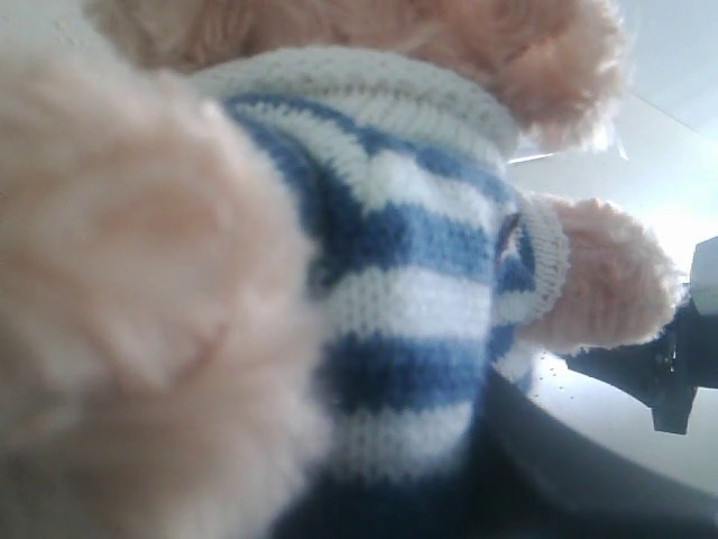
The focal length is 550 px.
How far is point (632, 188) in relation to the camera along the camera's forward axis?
0.882 m

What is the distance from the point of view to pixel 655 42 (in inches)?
40.14

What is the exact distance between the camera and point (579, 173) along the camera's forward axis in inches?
29.71

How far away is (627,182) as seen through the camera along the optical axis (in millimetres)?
880

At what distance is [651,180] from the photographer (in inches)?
38.45
